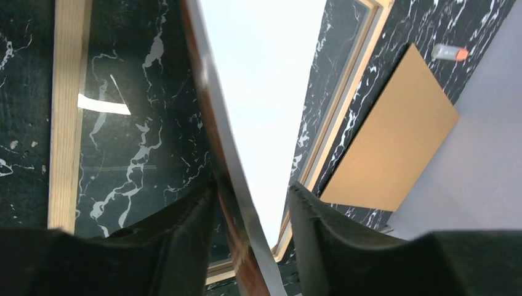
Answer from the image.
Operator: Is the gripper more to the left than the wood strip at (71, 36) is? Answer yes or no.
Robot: no
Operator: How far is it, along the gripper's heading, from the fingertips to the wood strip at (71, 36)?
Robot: I'd say 9.3 centimeters.
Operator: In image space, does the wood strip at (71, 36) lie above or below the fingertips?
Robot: The wood strip at (71, 36) appears above the fingertips in the photo.
